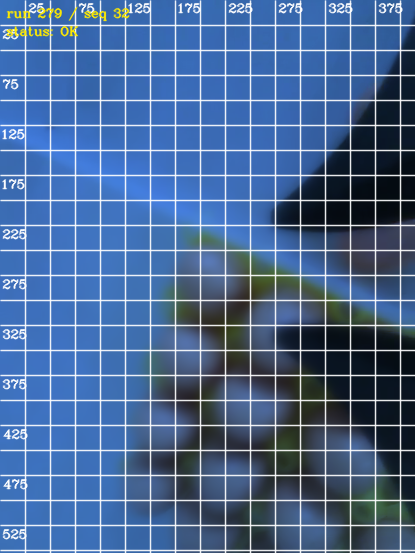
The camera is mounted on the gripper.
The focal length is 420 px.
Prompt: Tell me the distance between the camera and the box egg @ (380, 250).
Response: It's roughly 20.3 centimeters from the lens.

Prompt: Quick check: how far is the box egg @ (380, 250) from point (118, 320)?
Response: Around 21.6 centimeters.

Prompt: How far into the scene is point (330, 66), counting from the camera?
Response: Its depth is about 23.9 centimeters.

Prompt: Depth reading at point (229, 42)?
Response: Around 26.3 centimeters.

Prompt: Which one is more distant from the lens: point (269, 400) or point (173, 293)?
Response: That's point (173, 293).

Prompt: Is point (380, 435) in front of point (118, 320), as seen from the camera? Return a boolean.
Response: true

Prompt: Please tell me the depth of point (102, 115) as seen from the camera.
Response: Maybe 32.0 centimeters.

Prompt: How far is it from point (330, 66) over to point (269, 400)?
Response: About 18.5 centimeters apart.

